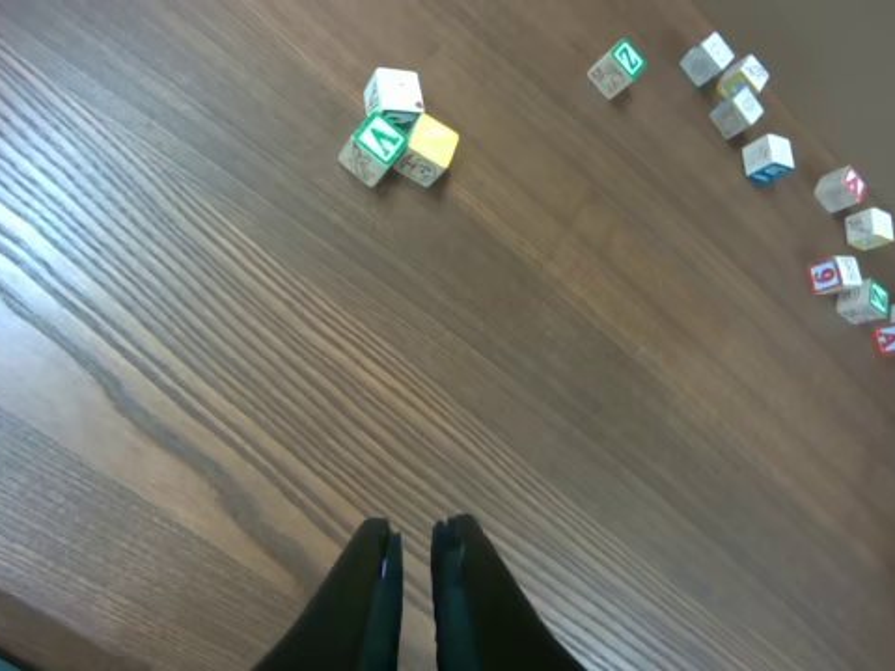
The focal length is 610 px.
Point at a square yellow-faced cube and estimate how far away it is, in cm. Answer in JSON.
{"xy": [426, 161], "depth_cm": 39.6}
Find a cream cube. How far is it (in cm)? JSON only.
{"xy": [707, 58], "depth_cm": 55.2}
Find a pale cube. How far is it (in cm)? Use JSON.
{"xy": [769, 164], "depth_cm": 55.6}
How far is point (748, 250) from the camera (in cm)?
55.2
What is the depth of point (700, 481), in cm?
46.5
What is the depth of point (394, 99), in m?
0.39
